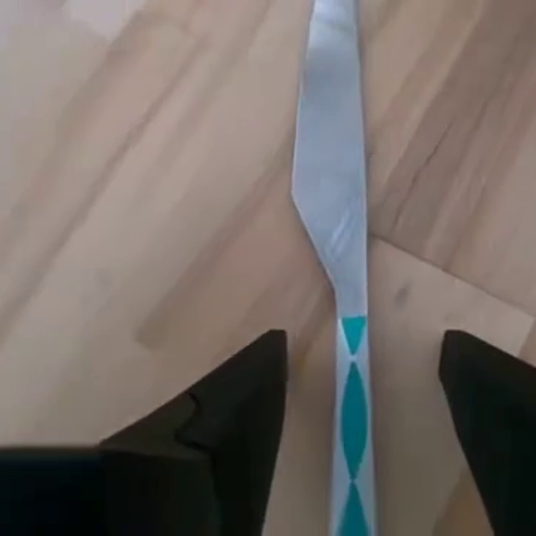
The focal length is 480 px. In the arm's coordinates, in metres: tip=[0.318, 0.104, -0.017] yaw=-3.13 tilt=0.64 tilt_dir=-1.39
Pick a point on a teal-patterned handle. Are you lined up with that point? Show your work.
Teal-patterned handle: pixel (352, 425)
Going straight down, the gripper lands at: (368, 356)
Offset right in the image ≈ -0.003 m
Offset up in the image ≈ -0.015 m
Image right, in the arm's axes = (cos(yaw), sin(yaw)) = (cos(-3.13), sin(-3.13)) = (-1.000, -0.012)
Image up, in the arm's axes = (-sin(yaw), cos(yaw)) = (0.012, -1.000)
Move = offset right · image right + offset up · image up = -0.003 · (-1.000, -0.012) + (-0.015) · (0.012, -1.000) = (0.003, 0.015) m
Target = tip + move = (0.318, 0.104) + (0.003, 0.015) = (0.321, 0.119) m
Distance to move = √(0.003² + 0.015²) = 0.015 m
Lined up (within 0.02 m)? 0.015 < 0.02, so yes
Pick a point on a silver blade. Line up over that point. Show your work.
Silver blade: pixel (331, 164)
Going straight down, the gripper lands at: (368, 356)
Offset right in the image ≈ -0.007 m
Offset up in the image ≈ 0.042 m
Image right, in the arm's axes = (cos(yaw), sin(yaw)) = (cos(-3.13), sin(-3.13)) = (-1.000, -0.012)
Image up, in the arm's axes = (-sin(yaw), cos(yaw)) = (0.012, -1.000)
Move = offset right · image right + offset up · image up = -0.007 · (-1.000, -0.012) + 0.042 · (0.012, -1.000) = (0.008, -0.042) m
Target = tip + move = (0.318, 0.104) + (0.008, -0.042) = (0.326, 0.062) m
Distance to move = √(0.008² + (-0.042)²) = 0.043 m
Lined up to begin with (within 0.02 m)? 0.043 ≥ 0.02, so no
